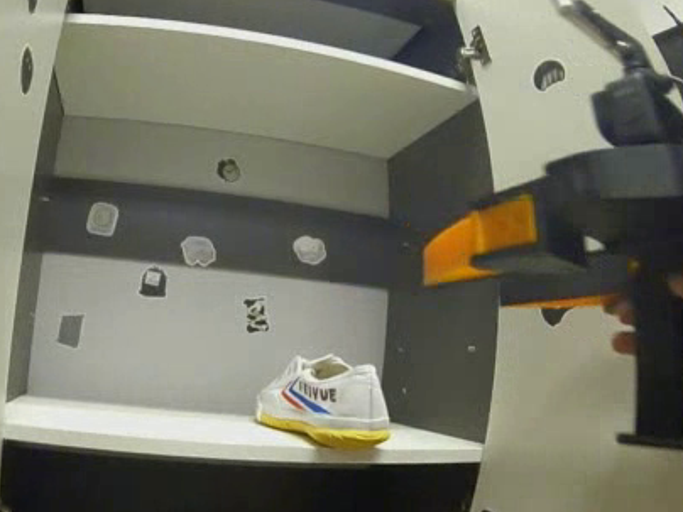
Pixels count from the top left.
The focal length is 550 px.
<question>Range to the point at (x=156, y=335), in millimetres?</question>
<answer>Its depth is about 657 mm.</answer>
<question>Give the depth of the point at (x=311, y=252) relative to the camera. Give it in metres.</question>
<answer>The point at (x=311, y=252) sits about 0.770 m away.</answer>
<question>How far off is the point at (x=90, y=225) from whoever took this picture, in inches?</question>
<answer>It's about 25.1 in away.</answer>
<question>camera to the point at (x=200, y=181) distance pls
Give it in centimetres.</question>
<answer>Estimated at 71.9 cm.</answer>
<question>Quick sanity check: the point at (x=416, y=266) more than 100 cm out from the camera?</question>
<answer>No.</answer>
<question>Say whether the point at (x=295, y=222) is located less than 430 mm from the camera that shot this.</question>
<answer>No.</answer>
